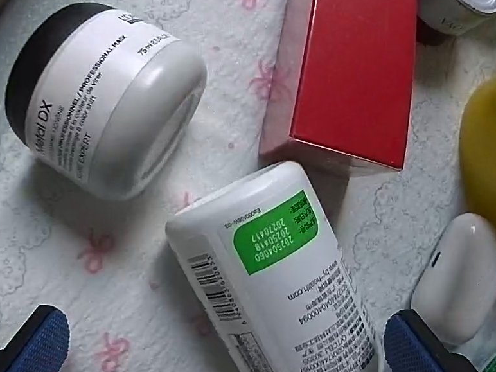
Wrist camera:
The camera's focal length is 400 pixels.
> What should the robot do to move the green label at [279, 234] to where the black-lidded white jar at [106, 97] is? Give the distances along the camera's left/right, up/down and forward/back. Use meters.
0.04 m left / 0.03 m up / 0.01 m back
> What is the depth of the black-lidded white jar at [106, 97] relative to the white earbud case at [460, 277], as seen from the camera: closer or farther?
Closer
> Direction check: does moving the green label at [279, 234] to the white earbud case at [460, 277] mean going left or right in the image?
Right
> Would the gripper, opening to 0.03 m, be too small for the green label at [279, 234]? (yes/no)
No
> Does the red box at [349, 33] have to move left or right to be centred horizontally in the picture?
Left
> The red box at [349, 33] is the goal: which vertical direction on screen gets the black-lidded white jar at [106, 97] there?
Up
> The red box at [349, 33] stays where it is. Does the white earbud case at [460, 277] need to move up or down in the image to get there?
Up
